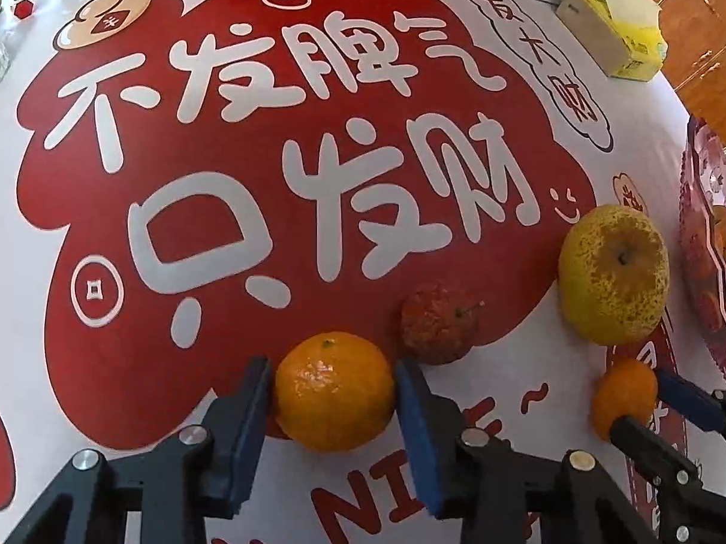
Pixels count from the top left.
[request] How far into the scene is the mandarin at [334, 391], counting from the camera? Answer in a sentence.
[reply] It's 10.3 cm away.
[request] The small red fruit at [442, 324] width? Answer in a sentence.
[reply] That'd be about 3.0 cm.
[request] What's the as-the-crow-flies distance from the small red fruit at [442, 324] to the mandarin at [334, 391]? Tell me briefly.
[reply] 4.8 cm or so.
